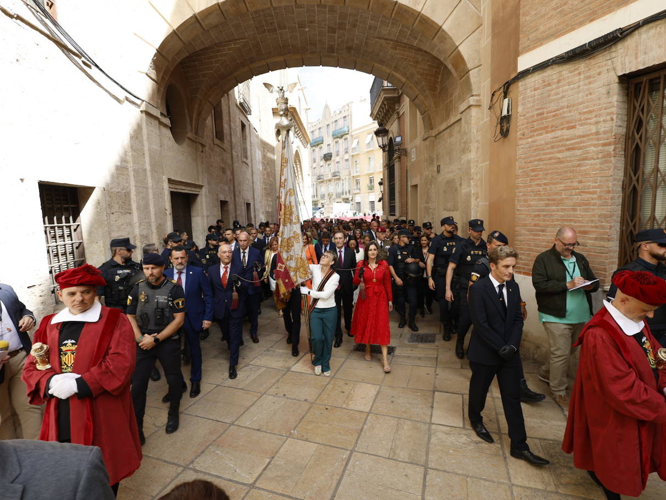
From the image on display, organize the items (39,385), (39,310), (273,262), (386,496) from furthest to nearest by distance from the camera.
(273,262), (39,310), (386,496), (39,385)

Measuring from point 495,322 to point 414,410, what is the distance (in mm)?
1459

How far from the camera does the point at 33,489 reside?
0.95 meters

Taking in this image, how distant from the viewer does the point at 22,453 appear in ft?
3.31

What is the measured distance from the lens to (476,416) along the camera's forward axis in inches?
134

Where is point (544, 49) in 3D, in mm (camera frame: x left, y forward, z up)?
(-2850, 4696, 2708)

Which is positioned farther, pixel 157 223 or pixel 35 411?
pixel 157 223

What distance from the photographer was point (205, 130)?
10.5 m

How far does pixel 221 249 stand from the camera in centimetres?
497

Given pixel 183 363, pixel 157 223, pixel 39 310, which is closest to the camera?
pixel 39 310

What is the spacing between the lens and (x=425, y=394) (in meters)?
4.17

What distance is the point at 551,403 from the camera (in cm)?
396

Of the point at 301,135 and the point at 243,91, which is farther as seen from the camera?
the point at 301,135

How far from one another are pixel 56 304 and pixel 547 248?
22.5 ft

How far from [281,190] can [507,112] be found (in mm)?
3724

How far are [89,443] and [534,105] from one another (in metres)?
6.02

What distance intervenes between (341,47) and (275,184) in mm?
14120

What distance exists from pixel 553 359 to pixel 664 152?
2.63m

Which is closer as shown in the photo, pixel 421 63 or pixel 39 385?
pixel 39 385

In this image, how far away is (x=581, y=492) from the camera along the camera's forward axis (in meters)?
2.66

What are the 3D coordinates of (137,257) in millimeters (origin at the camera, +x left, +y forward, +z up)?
(3757, 6726, -142)

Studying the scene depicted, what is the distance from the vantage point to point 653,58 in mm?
3645

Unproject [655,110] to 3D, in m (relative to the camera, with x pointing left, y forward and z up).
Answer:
(-3.61, 3.88, 1.56)
